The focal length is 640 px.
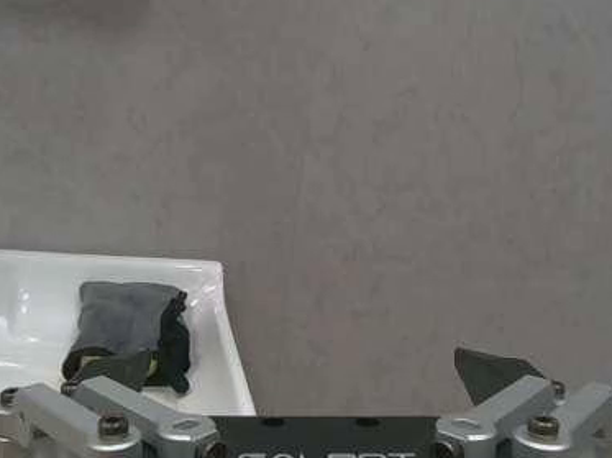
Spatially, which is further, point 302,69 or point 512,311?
point 512,311

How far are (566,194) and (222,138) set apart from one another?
1.462 ft

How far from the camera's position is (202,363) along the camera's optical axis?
579 mm

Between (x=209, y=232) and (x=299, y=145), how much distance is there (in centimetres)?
14.4

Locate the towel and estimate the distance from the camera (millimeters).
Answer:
(127, 335), 567 millimeters

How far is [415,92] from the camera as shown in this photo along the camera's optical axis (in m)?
0.748

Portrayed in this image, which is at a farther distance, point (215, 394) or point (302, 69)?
point (302, 69)

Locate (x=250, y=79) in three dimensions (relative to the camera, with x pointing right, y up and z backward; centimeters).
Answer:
(-6.2, 16.6, -69.9)

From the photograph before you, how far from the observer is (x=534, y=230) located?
2.729 ft

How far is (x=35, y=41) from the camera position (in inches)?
24.99

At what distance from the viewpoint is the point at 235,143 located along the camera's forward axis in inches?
28.14

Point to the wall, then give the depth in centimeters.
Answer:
(496, 94), 77.1 centimeters

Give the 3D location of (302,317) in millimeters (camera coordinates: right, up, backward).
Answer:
(-5, -109, -792)

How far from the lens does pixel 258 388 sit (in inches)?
31.70

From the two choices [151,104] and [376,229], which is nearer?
[151,104]

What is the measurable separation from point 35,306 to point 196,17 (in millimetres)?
349

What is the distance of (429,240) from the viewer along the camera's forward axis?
80.3 centimetres

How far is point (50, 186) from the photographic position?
0.676 meters

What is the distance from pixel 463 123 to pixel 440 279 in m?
0.197
